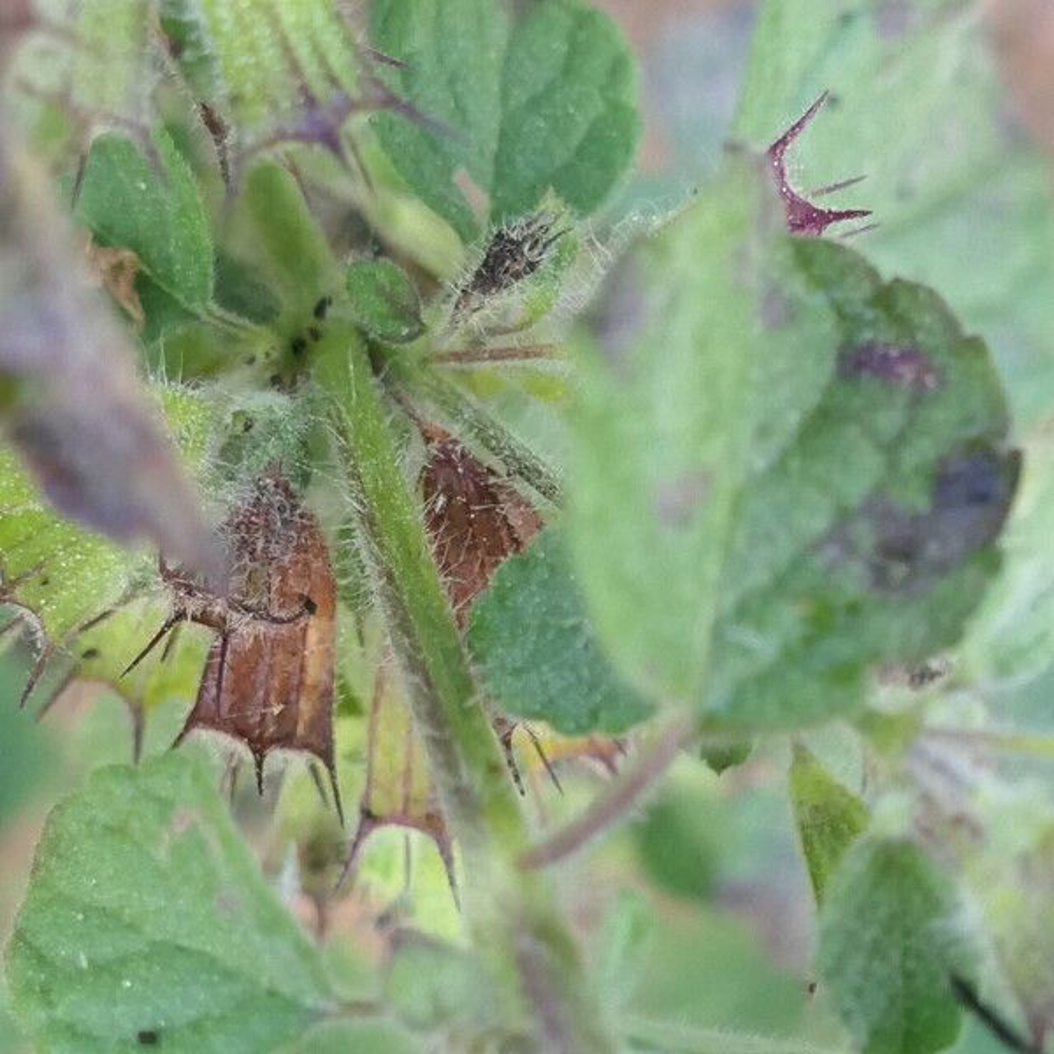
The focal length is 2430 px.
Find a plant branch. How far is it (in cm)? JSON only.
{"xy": [457, 721], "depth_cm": 8.0}
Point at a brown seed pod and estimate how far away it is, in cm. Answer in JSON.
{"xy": [266, 633], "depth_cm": 9.2}
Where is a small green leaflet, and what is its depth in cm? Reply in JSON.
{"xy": [780, 469], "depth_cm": 7.2}
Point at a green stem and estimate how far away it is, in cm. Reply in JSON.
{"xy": [478, 425], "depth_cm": 9.3}
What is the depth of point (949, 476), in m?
0.075
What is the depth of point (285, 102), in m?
0.079
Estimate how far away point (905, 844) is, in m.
0.074
